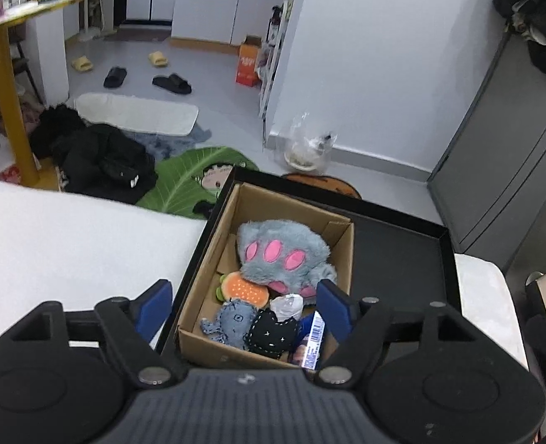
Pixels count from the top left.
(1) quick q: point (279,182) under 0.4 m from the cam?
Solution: No.
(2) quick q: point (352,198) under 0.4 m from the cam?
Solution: No.
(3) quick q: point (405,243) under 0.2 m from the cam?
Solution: No.
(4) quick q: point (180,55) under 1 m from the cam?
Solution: No.
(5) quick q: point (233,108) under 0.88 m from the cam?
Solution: No.
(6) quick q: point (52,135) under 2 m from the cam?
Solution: Yes.
